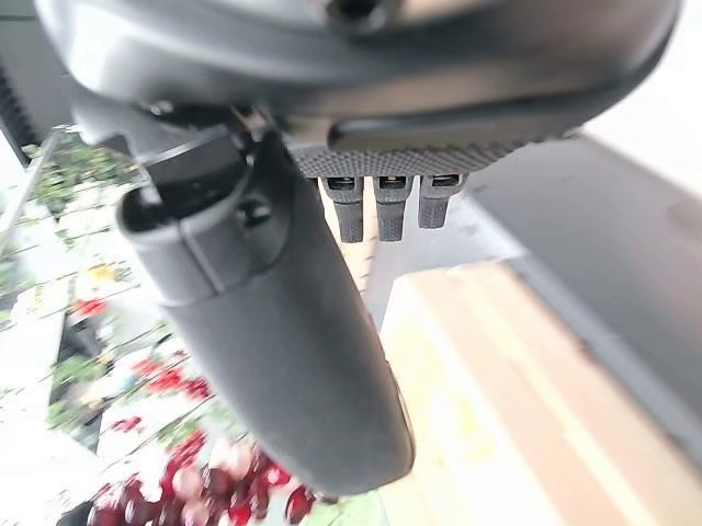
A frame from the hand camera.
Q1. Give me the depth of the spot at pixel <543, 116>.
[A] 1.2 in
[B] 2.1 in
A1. B

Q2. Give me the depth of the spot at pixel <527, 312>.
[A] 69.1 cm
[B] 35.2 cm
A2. B

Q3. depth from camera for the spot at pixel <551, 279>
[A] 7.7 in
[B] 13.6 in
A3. B

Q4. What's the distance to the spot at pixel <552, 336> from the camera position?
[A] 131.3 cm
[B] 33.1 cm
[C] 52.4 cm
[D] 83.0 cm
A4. B

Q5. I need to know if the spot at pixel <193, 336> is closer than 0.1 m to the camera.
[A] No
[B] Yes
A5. B

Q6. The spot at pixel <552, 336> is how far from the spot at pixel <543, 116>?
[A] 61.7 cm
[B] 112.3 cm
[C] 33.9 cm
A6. C

